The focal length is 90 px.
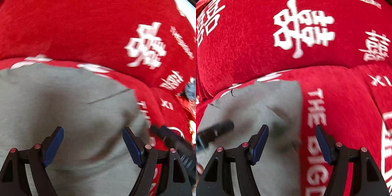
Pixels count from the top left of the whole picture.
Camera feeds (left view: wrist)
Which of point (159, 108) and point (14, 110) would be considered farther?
point (159, 108)

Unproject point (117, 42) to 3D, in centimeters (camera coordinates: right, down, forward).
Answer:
(5.7, -15.8, 23.0)

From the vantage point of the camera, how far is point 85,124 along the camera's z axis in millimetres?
166

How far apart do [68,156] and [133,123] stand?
162mm

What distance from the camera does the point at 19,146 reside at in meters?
0.094

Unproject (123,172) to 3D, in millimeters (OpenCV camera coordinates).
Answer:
(51, 140, 129)

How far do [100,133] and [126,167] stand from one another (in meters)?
0.089

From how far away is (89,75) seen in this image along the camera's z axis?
248 millimetres

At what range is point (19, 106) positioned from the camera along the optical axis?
0.130m

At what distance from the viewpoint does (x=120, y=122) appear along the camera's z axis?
19.5cm

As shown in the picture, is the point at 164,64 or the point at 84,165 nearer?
the point at 84,165

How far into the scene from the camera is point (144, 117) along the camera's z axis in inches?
9.24

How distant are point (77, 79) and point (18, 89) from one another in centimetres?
14.8

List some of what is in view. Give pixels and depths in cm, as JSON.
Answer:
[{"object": "grey garment", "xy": [56, 108], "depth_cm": 16.1}, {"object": "red cloth", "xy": [77, 30], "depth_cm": 18.6}]

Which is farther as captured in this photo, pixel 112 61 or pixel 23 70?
pixel 112 61

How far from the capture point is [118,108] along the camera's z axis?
0.710 feet

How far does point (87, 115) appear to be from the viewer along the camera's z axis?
0.582 ft

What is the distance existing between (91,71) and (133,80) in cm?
19.5
